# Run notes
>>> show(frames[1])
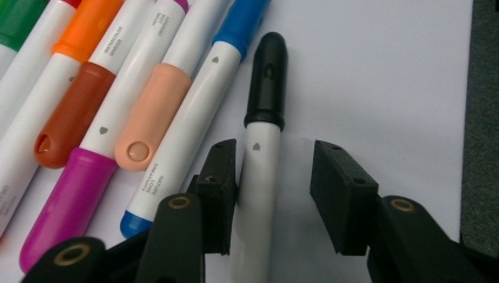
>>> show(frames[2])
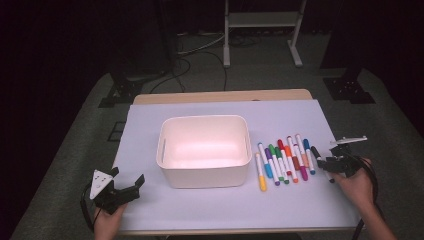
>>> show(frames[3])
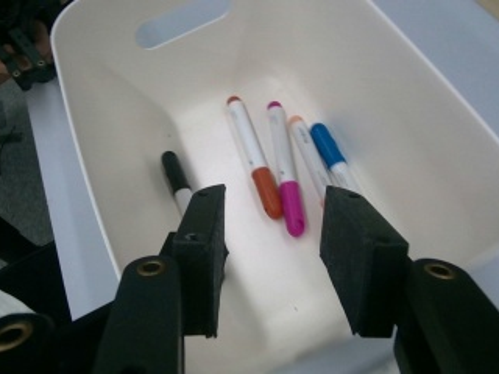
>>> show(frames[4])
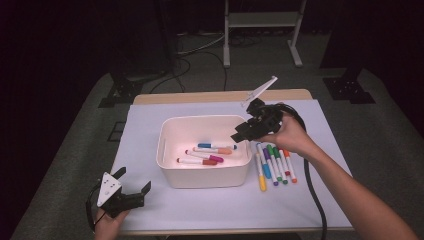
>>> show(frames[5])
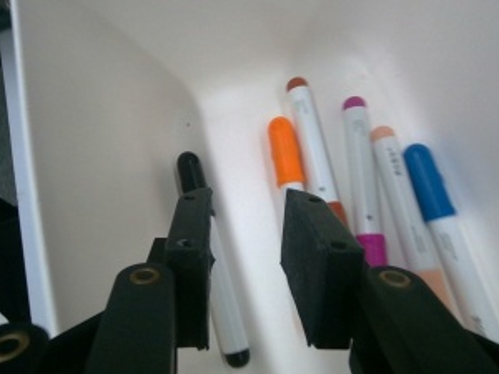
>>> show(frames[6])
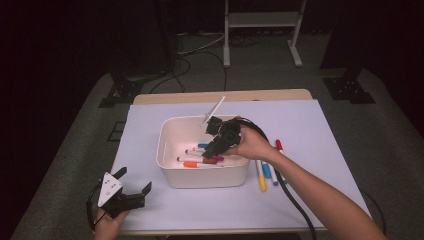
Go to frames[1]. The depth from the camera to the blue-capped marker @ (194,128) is 11.1 centimetres.
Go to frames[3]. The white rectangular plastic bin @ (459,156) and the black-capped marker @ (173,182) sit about 21.7 centimetres from each other.
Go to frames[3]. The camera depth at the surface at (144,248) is 20.1 centimetres.
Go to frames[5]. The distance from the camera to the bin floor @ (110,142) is 15.9 centimetres.
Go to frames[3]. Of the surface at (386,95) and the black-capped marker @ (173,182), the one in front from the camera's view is the surface at (386,95).
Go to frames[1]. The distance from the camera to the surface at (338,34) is 13.5 centimetres.
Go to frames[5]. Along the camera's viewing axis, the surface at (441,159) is 22.5 centimetres out.
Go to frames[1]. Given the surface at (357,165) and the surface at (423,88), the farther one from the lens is the surface at (423,88).
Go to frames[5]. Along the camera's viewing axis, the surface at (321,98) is 24.8 centimetres out.
